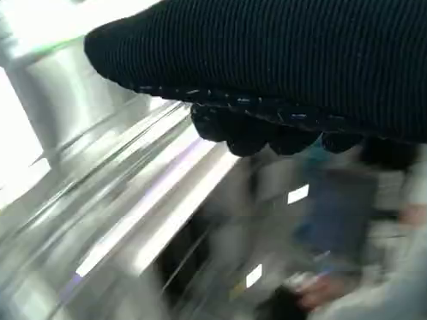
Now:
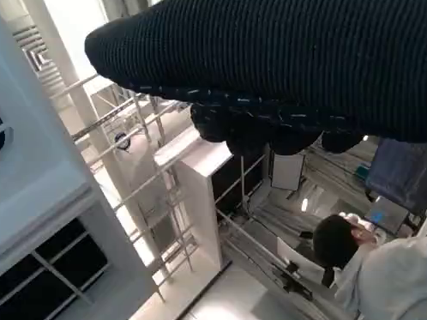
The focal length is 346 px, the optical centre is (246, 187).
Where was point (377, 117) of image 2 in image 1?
on the gripper
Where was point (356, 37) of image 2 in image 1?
on the gripper
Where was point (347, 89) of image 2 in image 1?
on the gripper
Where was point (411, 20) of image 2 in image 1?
on the gripper
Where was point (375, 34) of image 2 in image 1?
on the gripper
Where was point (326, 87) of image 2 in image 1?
on the gripper
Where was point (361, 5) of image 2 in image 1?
on the gripper
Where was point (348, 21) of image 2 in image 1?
on the gripper
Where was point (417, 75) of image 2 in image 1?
on the gripper
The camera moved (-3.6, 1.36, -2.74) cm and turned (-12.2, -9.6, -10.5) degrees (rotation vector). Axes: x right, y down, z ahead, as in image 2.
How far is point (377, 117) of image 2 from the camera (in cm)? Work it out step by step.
Match in image 1: it moves with the camera, so can't triangulate
Depth ≈ 6.9 cm
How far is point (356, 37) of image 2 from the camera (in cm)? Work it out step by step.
Match in image 1: it moves with the camera, so can't triangulate
Depth ≈ 6.4 cm
